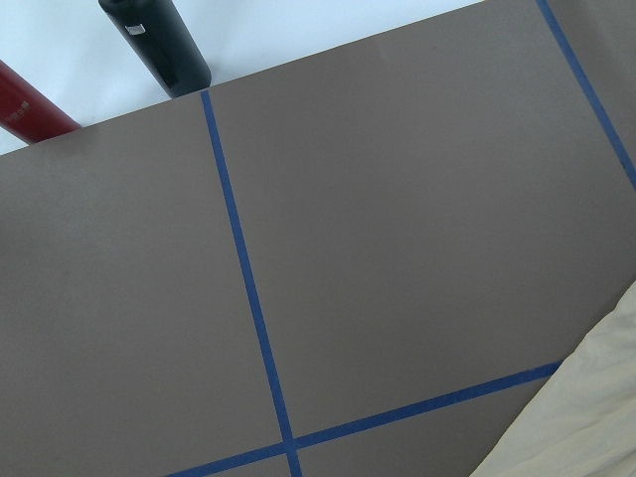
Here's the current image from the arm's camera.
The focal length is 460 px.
the depth at the spot at pixel 64,36, in inches? Leave out the unit.
26.0
Estimate how far the spot at pixel 11,379 lies from the spot at pixel 10,259 in the physical scene. Measure in inches. Leave out the unit.
5.1
If you measured straight from the spot at pixel 141,166 to the spot at pixel 64,36 with a ruler, what would you get, in inches? Leave out the unit.
11.7
is the spot at pixel 614,399 further away than 8.8 inches from cam
Reply YES or NO.
YES
How far is it from the spot at pixel 614,399 over to the spot at pixel 161,369, in inches? Leave out the unit.
16.8
Looking at this photo, what's the depth of the spot at pixel 10,259, in inches? Leave out the unit.
20.3
how far away is the spot at pixel 161,369 from the camera in this shot
Measure in inches. Leave out the unit.
18.3
How far into the scene is the spot at pixel 11,379, counting from the camera, in inches? Leave out the unit.
18.9
